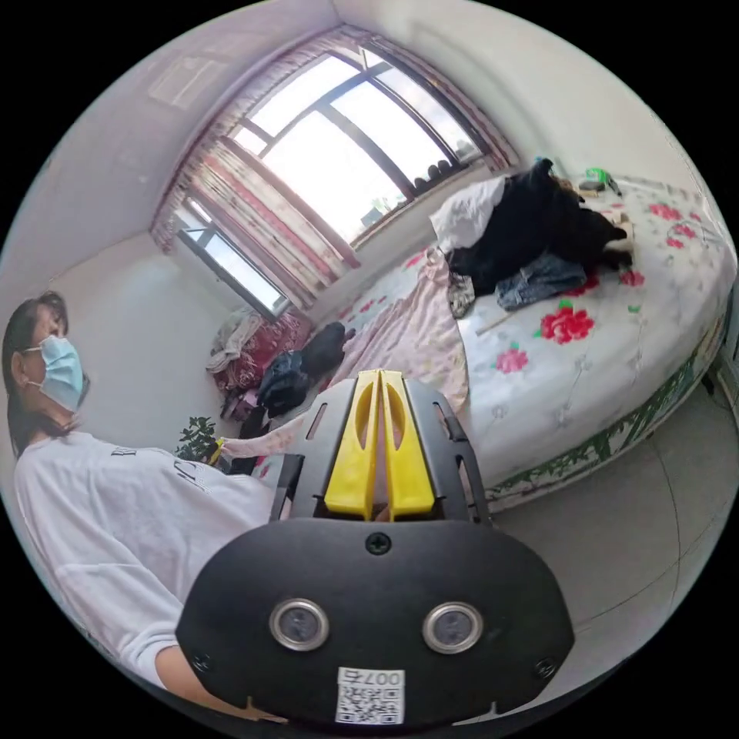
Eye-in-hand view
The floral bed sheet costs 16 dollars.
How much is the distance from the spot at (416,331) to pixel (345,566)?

82.1 cm

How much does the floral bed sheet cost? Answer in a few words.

16 dollars

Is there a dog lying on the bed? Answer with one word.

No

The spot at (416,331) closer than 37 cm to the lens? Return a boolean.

False

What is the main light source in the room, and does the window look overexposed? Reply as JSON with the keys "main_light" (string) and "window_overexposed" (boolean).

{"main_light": "daylight from the window", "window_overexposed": true}

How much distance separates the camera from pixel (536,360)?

38.7 cm

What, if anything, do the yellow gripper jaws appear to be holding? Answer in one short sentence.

The yellow jaws do not appear to be holding anything.

